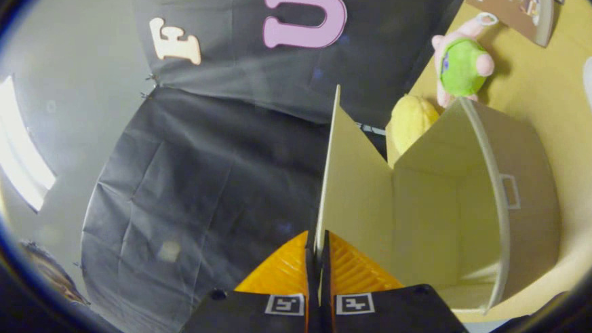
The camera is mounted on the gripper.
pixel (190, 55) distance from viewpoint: 34.2in
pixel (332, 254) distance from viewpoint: 4.4in
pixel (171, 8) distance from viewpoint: 24.4in
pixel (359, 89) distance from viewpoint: 33.3in
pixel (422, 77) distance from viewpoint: 23.9in
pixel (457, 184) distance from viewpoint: 13.7in
